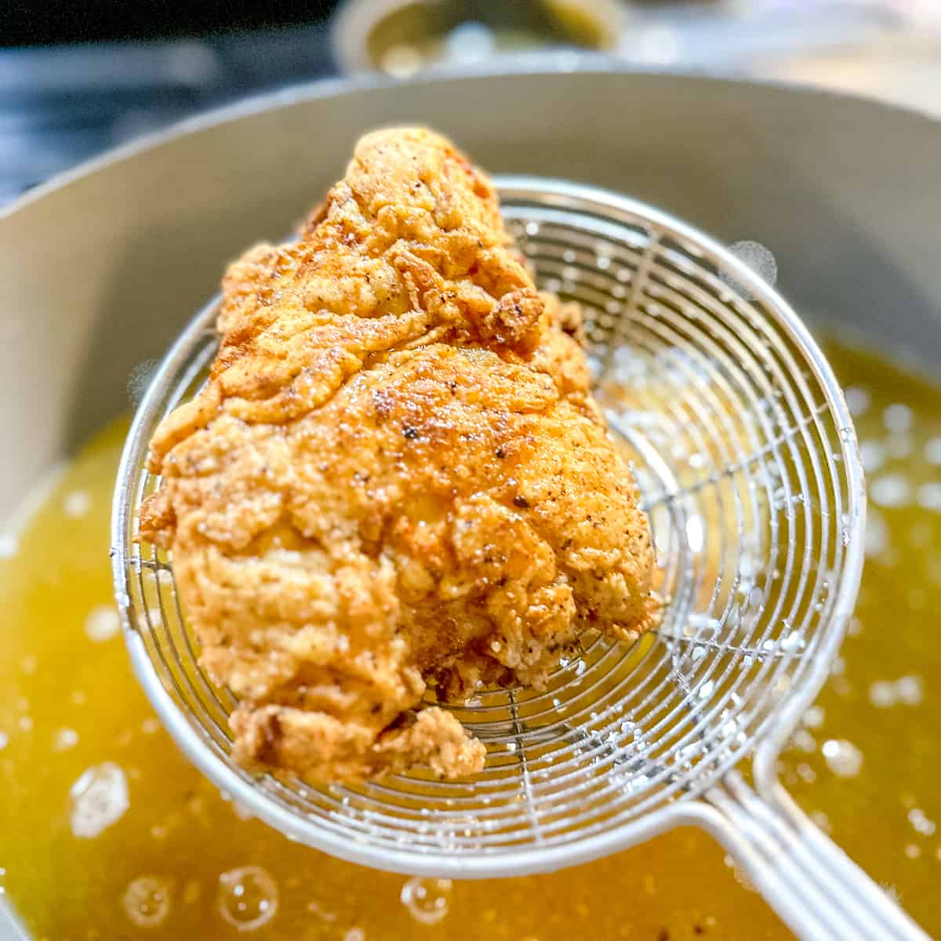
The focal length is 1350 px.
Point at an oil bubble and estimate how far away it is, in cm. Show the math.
Location: (98, 800)
Edges: (80, 836), (114, 764)
Size in the image = sqrt((114 - 80)^2 + (836 - 764)^2) = 80 px
Real size ≈ 1.8 cm
Depth = focal length * real size / size in the image = 1350 * 1.8 / 80 = 30.4 cm
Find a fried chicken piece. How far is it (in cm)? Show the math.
Location: (394, 476)
Edges: (366, 777), (418, 132)
Size in the image = sqrt((418 - 366)^2 + (777 - 132)^2) = 647 px
Real size ≈ 12.8 cm
Depth = focal length * real size / size in the image = 1350 * 12.8 / 647 = 26.7 cm
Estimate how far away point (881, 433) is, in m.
0.372
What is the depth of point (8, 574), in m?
0.349
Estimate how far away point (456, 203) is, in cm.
28.4
